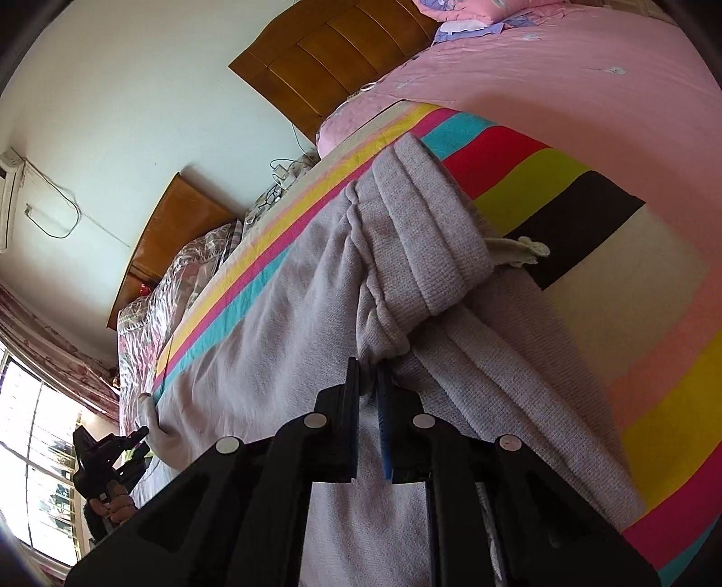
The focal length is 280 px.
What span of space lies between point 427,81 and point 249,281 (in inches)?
28.43

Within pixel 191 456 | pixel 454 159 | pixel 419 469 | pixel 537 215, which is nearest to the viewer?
pixel 419 469

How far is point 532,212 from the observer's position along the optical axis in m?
0.126

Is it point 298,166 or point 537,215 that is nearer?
point 537,215

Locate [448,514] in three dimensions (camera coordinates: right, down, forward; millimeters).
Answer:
(18, 46, 44)

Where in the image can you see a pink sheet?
(541, 63)

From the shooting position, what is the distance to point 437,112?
236 millimetres

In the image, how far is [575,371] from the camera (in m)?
0.084

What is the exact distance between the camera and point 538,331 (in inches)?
3.99

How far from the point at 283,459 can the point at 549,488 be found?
69 millimetres

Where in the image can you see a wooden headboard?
(334, 59)

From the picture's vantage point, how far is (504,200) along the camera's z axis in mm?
142

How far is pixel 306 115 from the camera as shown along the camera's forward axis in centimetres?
108.1

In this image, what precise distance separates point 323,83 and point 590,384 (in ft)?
4.498

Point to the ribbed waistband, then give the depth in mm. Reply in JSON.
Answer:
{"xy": [419, 235], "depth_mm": 110}

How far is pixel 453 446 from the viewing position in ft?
0.214

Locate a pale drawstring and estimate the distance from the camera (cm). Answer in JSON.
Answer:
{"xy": [518, 251], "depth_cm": 11.6}

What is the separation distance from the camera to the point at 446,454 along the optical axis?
63mm

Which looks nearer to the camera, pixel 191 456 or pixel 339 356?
pixel 339 356

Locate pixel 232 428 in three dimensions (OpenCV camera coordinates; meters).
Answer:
(-0.109, 0.107, 0.195)

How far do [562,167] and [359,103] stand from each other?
0.978m
